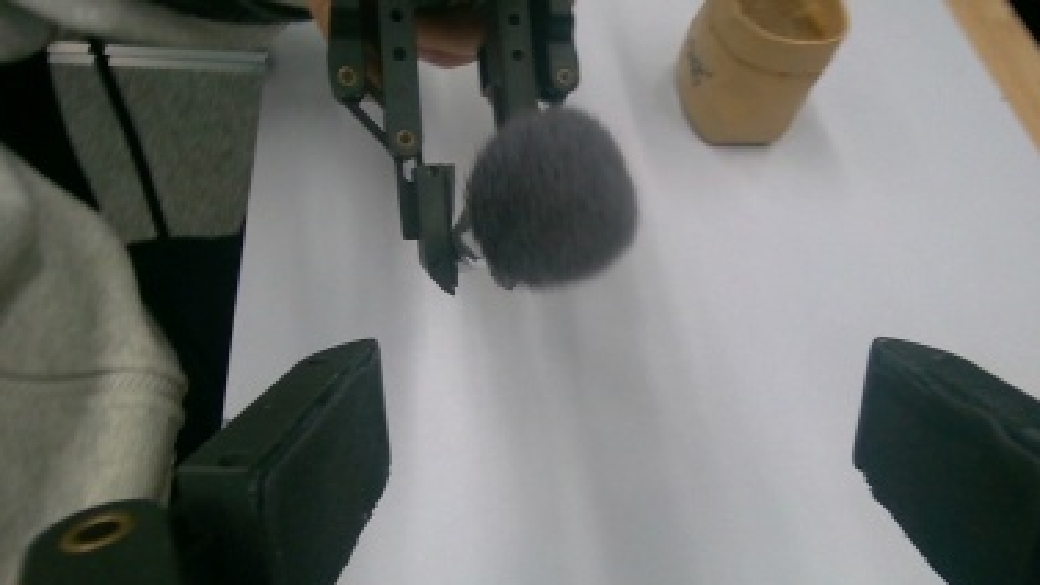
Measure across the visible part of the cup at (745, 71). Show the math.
Actual size ≈ 8.2 cm
Edges: (677, 71), (820, 71)
Apparent size = 820 − 677 = 143 px
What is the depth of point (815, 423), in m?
0.287
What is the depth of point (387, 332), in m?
0.272
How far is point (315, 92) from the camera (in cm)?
32.8
